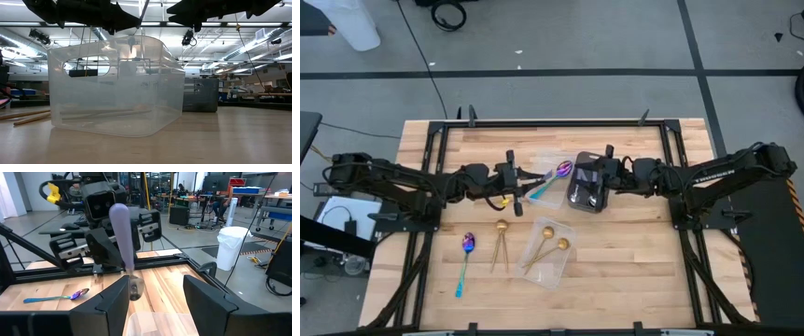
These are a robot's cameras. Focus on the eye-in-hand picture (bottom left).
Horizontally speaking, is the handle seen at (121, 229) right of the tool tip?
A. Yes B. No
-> B. No
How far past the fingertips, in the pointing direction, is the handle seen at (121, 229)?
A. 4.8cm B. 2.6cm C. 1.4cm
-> A. 4.8cm
